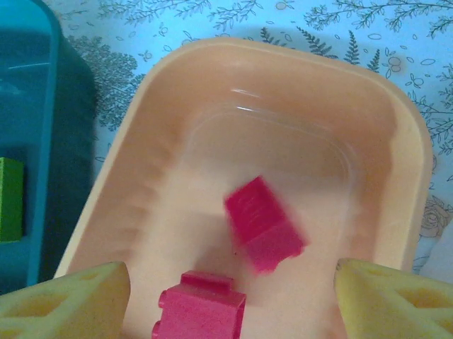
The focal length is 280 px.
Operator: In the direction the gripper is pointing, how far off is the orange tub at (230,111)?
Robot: Along the tool axis, the orange tub sits beyond the tool tip by 144 mm.
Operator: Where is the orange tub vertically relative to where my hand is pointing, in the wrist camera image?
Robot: In the eye-in-hand camera, the up/down gap between the gripper's aim and the orange tub is 22 mm up.
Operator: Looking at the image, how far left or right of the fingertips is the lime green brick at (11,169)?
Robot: With respect to the gripper tips, the lateral displacement of the lime green brick is 169 mm to the left.
